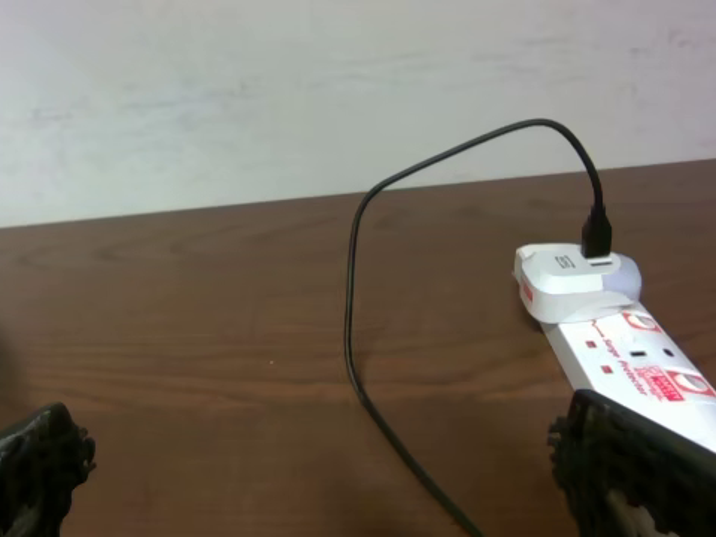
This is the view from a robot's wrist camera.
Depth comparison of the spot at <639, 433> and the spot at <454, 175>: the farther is the spot at <454, 175>.
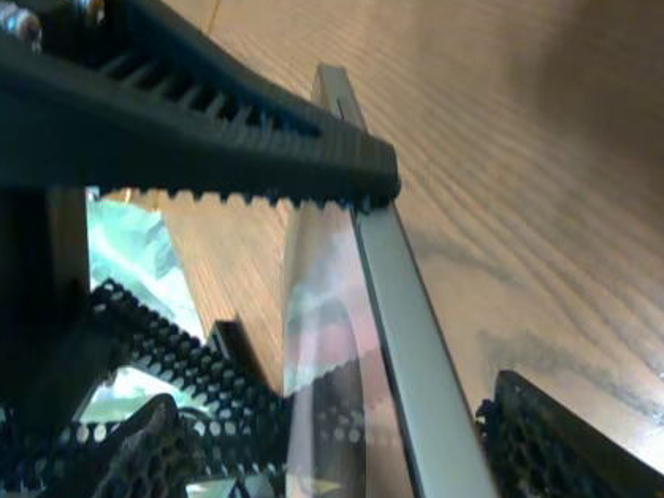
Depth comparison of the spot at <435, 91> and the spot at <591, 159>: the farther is the spot at <435, 91>.
